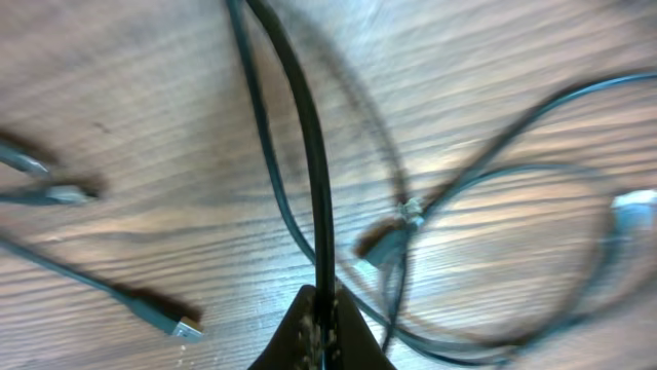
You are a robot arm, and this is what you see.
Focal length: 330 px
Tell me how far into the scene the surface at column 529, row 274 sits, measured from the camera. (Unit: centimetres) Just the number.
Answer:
18.9
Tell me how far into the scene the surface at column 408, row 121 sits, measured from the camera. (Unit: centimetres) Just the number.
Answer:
15.3
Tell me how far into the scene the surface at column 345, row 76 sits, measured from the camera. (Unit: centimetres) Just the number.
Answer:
14.4
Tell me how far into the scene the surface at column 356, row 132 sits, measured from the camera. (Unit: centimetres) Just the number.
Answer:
15.3
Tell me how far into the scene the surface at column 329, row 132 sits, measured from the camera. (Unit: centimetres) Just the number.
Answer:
15.2
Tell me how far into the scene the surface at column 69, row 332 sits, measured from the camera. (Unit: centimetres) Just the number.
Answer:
17.7
